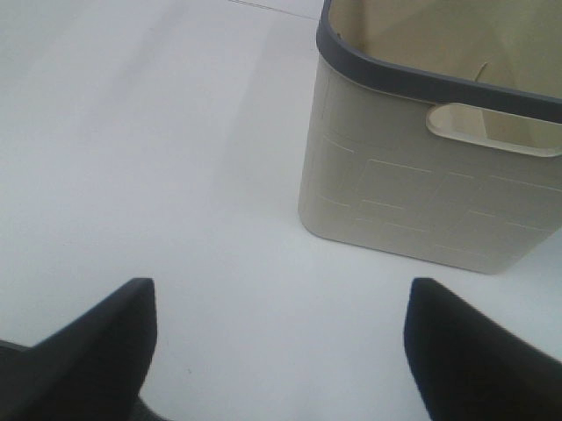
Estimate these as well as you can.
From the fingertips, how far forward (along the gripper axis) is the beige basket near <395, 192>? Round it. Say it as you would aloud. Twenty-three centimetres
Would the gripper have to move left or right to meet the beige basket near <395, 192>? Right
